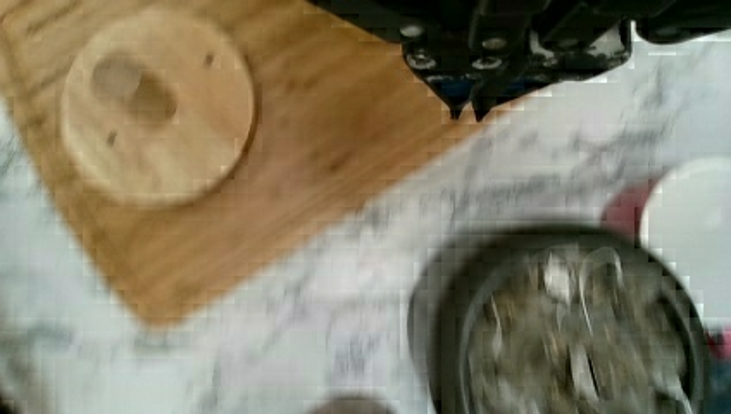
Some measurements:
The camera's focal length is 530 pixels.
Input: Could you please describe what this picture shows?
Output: The picture shows a black gripper above a marbled surface, on which there are a wooden board bearing a round wooden piece and a dark round container holding a jumble of shiny items.
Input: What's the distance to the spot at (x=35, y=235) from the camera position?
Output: 0.427 m
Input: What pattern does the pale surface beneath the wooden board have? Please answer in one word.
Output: Marbled
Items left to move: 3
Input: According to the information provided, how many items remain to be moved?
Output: 3 items
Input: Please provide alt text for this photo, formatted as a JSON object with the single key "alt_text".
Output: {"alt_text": "A blurry view from above of a black gripper over a marbled surface, with a wooden board, a round wooden piece and a dark round container."}
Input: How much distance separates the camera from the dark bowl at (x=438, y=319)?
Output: 0.308 m
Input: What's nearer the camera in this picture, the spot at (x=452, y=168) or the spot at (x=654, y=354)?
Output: the spot at (x=654, y=354)
